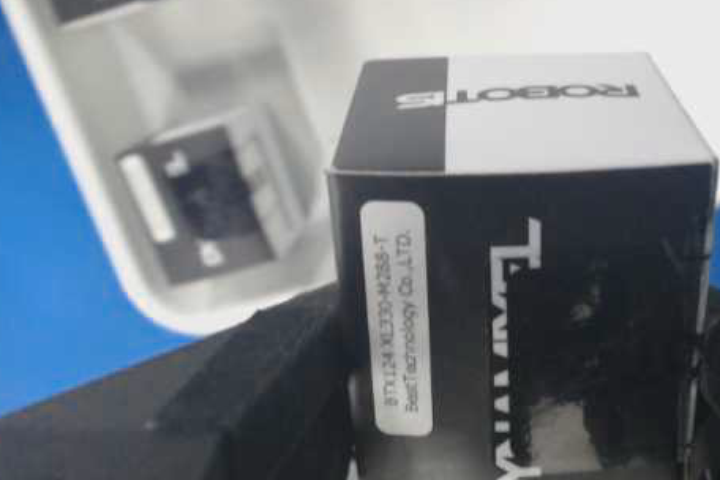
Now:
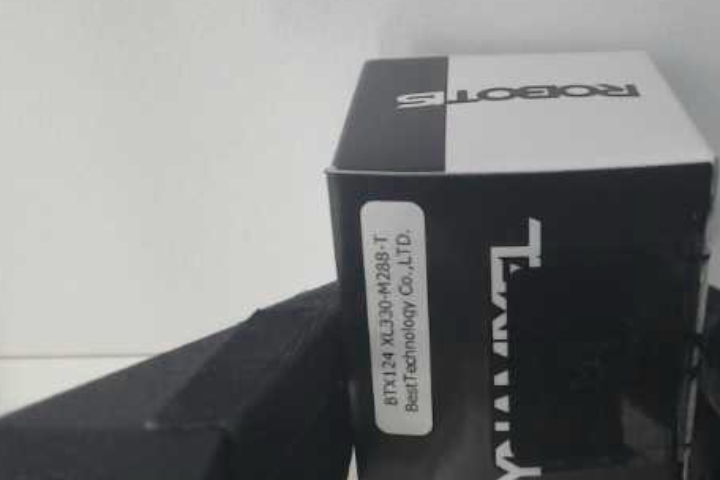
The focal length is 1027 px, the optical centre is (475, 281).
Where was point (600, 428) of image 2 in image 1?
moved
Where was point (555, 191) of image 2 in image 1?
moved
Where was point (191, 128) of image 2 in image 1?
out of view
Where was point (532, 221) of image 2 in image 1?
moved
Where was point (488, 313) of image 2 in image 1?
moved
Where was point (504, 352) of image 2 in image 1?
moved
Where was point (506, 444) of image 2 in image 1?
moved
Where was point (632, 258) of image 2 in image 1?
moved
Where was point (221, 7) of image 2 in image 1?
out of view
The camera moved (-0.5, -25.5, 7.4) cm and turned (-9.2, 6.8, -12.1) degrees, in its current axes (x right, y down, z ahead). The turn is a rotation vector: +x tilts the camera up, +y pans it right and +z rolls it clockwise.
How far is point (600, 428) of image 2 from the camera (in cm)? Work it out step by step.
In image 1: it moved, so can't triangulate
Estimated depth ≈ 13.7 cm
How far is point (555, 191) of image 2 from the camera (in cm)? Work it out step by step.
In image 1: it moved, so can't triangulate
Estimated depth ≈ 12.1 cm
